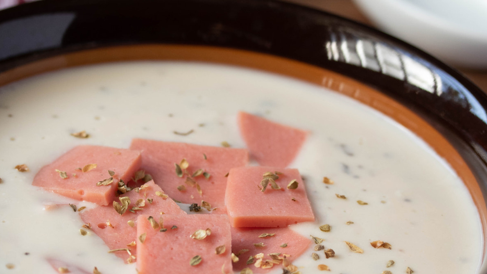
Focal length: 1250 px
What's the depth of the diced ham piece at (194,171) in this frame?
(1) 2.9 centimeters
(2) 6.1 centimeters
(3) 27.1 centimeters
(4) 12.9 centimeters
3
